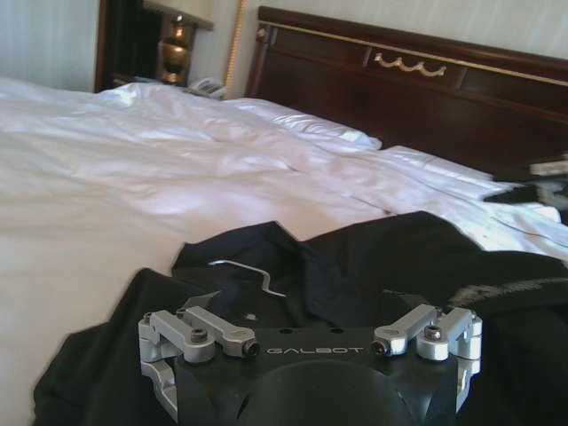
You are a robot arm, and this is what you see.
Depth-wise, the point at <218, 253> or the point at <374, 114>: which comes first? The point at <218, 253>
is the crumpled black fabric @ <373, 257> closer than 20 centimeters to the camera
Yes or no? No
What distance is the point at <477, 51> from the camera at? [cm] 156 centimeters
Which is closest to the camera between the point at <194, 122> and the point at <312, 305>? The point at <312, 305>
